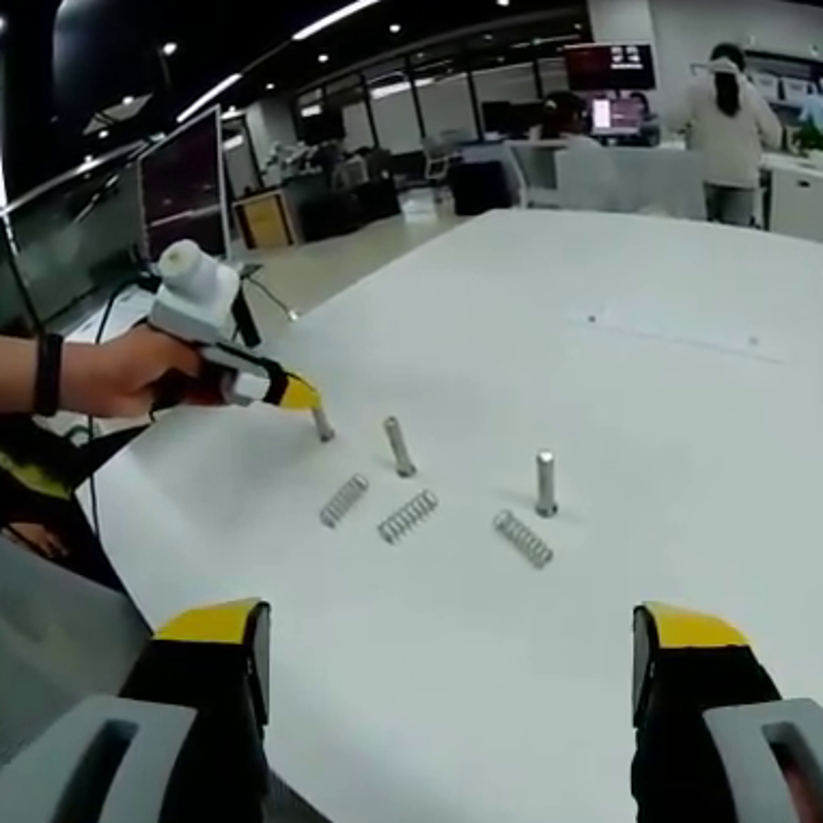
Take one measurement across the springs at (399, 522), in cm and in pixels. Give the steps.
Physical span ≈ 5.7 cm
Opposite edges: (380, 538), (434, 495)
Apparent span = √((434 - 380)² + (538 - 495)²) = 69 px
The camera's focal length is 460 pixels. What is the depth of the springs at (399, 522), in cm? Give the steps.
Depth = focal length · physical span / apparent span = 460 · 5.7 / 69 = 38.0 cm
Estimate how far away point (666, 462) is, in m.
0.353
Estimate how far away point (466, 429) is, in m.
0.440
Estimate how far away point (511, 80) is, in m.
4.735
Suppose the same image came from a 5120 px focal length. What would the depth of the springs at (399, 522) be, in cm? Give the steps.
Depth = focal length · physical span / apparent span = 5120 · 5.7 / 69 = 423.0 cm
